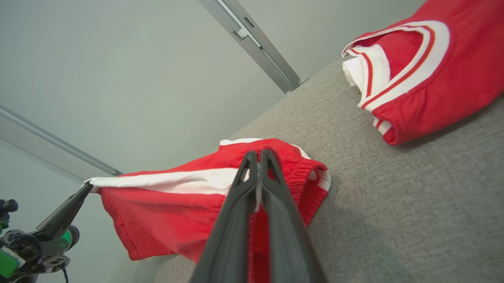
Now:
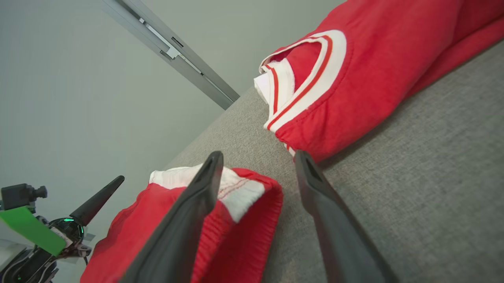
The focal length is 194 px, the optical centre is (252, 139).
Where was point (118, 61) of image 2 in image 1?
[195, 38]
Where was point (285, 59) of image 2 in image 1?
[377, 46]
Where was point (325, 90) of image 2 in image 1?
[425, 78]
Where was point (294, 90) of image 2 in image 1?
[391, 75]
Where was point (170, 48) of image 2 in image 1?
[241, 27]
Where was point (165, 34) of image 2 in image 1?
[239, 14]
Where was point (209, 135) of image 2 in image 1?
[280, 112]
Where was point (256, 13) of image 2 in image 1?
out of view
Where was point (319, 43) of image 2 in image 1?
[417, 32]
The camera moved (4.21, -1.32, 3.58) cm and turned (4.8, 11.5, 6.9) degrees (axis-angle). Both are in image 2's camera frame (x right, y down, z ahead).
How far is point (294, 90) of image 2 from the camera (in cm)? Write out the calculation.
Match in image 1: (391, 75)
Lens distortion: small
Without the rotation = (391, 75) rotated by (-4.8, -11.5, -6.9) degrees = (330, 86)
Parallax in x = 330 - 294 = 36 px
Pixels from centre = 330 - 252 = 78 px
Depth = (focal length * move right - pixels from centre * move ahead) / parallax = (194 * 4.21 - 78 * 3.58) / 36 = (816.74 - 279.24) / 36 = 537.5 / 36 = 14.9 cm
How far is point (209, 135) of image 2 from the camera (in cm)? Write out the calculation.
Match in image 1: (280, 112)
Lens distortion: small
Without the rotation = (280, 112) rotated by (-4.8, -11.5, -6.9) degrees = (238, 128)
Parallax in x = 238 - 209 = 29 px
Pixels from centre = 238 - 252 = -14 px
Depth = (focal length * move right - pixels from centre * move ahead) / parallax = (194 * 4.21 - (-14) * 3.58) / 29 = (816.74 - (-50.12)) / 29 = 866.86 / 29 = 29.9 cm
